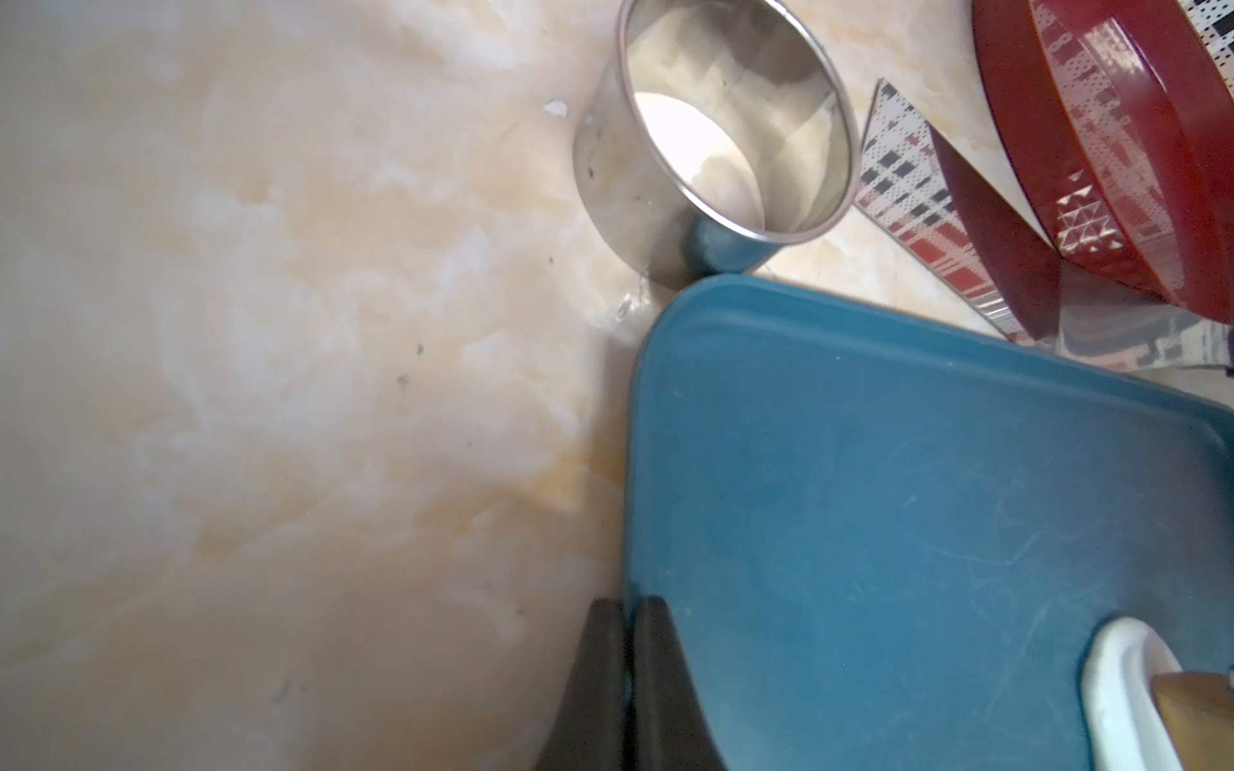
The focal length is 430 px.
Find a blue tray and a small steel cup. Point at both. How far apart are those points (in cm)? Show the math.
Blue tray: at (910, 496), depth ≈ 13.9 cm
Small steel cup: at (722, 76), depth ≈ 13.3 cm
Offset in the image plane ≈ 13.7 cm
Depth offset = 13.9 - 13.3 = 0.6 cm
Total distance = √(offset in the image plane² + depth offset²) = √(13.7² + 0.6²) = 13.7 cm
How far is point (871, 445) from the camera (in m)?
0.14
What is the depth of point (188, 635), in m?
0.07
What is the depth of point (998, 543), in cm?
15.0
